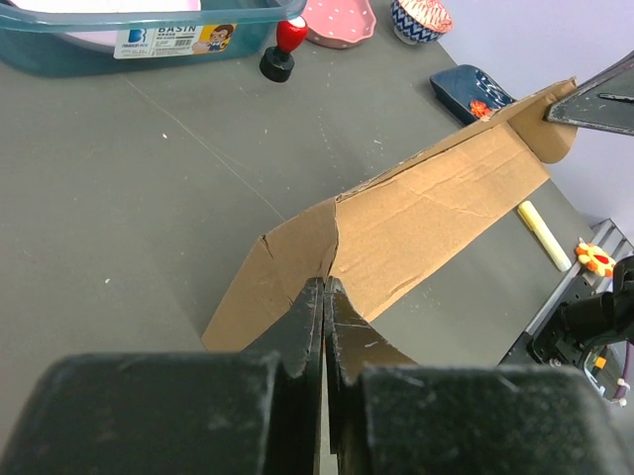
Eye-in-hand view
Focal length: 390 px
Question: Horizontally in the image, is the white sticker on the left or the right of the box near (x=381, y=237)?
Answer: left

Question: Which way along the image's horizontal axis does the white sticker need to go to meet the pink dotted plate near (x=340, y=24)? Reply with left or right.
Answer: right

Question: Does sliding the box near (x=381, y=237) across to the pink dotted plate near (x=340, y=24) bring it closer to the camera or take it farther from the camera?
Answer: farther

